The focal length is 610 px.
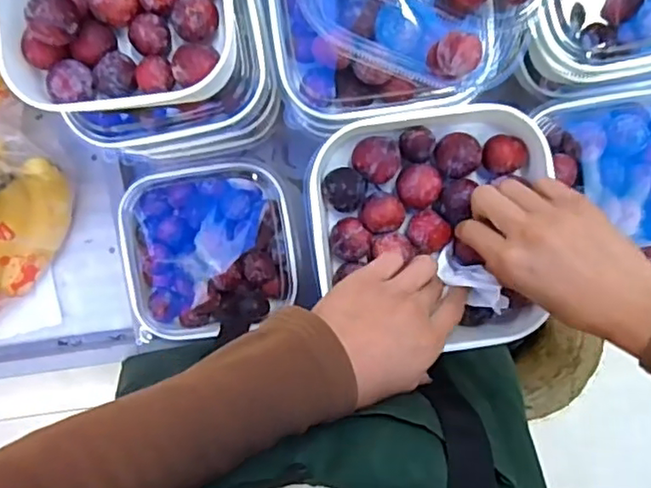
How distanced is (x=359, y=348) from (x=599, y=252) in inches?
6.20

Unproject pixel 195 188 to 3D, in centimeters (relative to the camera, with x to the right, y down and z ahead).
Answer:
(-13.2, -5.6, 62.1)

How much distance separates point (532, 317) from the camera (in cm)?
45.3

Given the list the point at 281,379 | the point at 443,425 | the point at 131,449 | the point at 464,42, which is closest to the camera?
the point at 131,449

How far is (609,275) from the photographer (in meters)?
0.361

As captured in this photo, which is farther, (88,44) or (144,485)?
(88,44)

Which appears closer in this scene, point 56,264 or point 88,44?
point 88,44

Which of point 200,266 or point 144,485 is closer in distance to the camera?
point 144,485

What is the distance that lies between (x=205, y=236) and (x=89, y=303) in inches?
6.40

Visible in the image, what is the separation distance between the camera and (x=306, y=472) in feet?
1.070

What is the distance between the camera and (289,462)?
1.079 ft

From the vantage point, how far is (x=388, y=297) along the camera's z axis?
15.02 inches

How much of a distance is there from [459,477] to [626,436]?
4.055 ft

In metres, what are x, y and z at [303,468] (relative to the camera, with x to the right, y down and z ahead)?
(-0.012, 0.120, 0.327)

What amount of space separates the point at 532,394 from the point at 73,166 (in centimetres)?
83.7

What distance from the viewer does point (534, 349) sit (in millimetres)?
1216

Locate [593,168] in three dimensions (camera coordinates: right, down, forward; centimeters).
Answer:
(23.6, -6.6, 54.1)

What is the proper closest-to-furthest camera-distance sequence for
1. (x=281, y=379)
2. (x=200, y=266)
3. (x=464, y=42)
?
(x=281, y=379) → (x=464, y=42) → (x=200, y=266)

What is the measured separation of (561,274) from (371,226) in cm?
14.1

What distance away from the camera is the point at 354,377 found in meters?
0.335

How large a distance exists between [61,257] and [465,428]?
475 millimetres

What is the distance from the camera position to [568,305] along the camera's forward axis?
0.362 metres

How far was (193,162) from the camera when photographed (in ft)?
2.066
